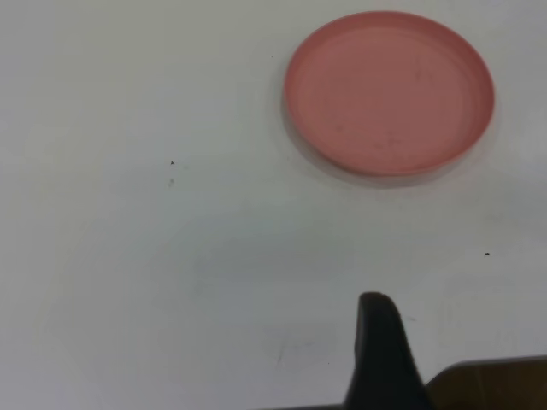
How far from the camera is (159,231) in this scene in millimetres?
465

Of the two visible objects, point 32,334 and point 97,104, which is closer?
point 32,334

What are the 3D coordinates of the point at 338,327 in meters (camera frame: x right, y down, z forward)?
(0.048, 0.094, 0.425)

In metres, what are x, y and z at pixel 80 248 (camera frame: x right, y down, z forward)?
(-0.173, 0.033, 0.460)

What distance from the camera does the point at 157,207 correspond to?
1.560 feet

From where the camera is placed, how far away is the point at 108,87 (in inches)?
21.09

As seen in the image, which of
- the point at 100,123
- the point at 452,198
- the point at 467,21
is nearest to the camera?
the point at 452,198

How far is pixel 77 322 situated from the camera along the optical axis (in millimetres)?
432

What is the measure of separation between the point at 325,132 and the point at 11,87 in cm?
32.3

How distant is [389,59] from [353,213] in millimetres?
179

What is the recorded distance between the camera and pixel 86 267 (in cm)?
45.2

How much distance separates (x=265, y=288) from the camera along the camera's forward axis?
1.445 feet

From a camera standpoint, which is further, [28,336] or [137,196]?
[137,196]

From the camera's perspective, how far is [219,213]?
0.472 m

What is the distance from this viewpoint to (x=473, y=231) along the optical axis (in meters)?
0.458

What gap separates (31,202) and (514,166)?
0.443m

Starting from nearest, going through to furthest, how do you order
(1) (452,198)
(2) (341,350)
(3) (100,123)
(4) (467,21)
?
(2) (341,350) → (1) (452,198) → (3) (100,123) → (4) (467,21)

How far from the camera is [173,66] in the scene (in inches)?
21.49

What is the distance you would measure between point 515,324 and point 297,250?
185 millimetres

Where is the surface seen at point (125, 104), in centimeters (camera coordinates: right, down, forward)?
(-15.4, -10.7, 52.6)

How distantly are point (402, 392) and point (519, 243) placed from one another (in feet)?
1.348

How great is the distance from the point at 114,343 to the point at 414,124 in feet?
1.094

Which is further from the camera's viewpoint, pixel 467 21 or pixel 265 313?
pixel 467 21
